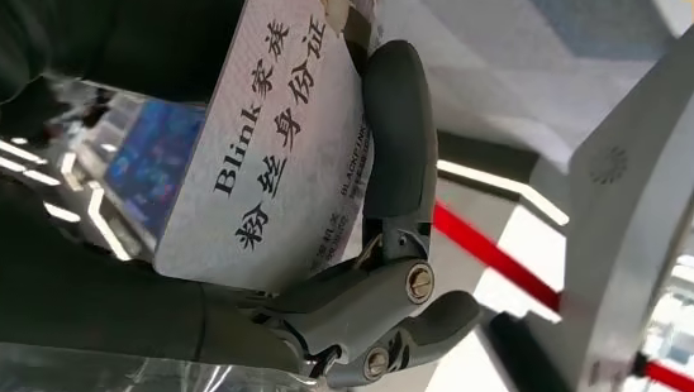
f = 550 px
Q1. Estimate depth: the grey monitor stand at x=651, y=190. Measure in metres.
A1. It's 1.143 metres away.

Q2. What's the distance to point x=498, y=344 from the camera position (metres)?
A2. Point x=498, y=344 sits about 1.124 metres away.

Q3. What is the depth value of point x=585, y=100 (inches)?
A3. 90.1 inches.

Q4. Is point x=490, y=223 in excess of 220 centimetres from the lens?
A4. yep

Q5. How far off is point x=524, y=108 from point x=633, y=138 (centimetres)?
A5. 161.7 centimetres or so.

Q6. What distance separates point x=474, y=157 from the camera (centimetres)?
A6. 374.8 centimetres, roughly.

